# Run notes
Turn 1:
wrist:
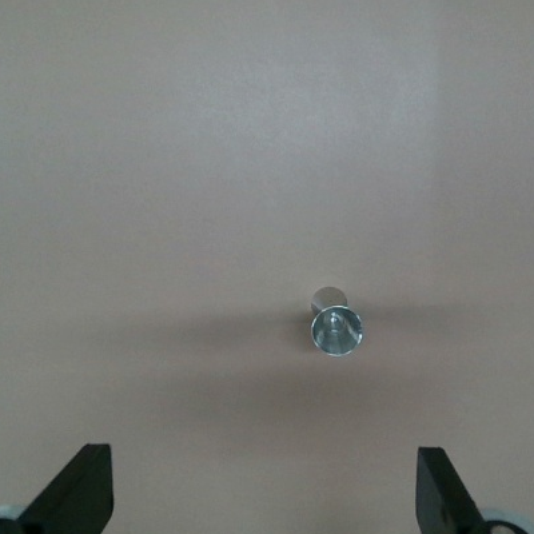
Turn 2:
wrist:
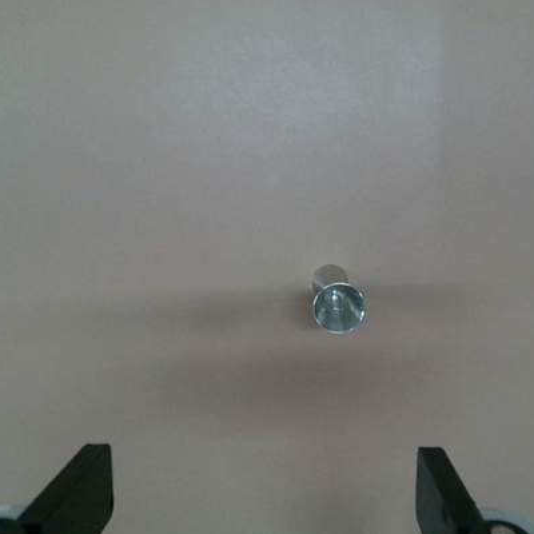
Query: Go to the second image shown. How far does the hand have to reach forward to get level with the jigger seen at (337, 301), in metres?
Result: approx. 0.319 m
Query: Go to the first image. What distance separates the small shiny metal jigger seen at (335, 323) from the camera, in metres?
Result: approx. 0.488 m
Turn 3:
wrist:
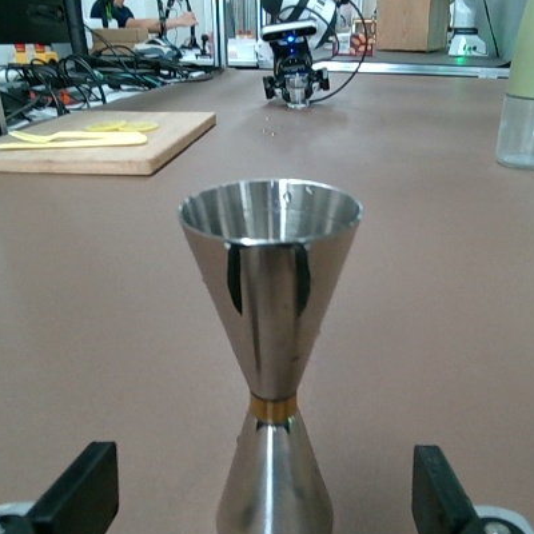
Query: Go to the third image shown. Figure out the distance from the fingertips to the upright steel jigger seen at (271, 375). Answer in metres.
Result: approx. 0.038 m
